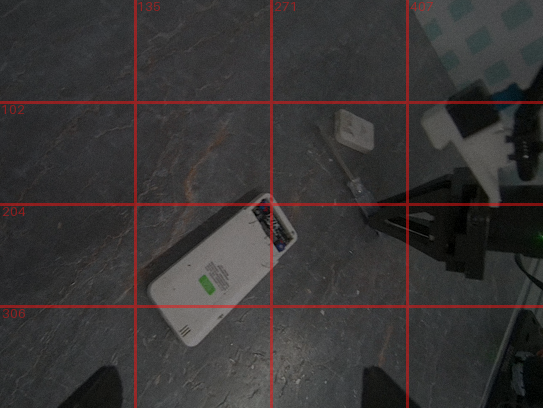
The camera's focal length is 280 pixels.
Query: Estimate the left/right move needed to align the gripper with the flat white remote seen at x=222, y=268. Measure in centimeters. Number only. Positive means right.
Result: -1.0
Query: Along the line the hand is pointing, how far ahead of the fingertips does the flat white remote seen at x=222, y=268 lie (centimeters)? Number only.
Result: 13.1
